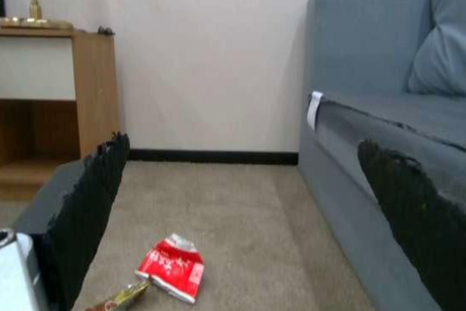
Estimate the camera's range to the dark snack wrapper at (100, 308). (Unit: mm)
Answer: 549 mm.
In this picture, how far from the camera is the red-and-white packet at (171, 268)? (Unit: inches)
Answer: About 25.1 in.
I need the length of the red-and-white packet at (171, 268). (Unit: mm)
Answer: I'd put the red-and-white packet at (171, 268) at 149 mm.
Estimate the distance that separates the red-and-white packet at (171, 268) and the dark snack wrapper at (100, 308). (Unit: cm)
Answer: About 15.8 cm apart.
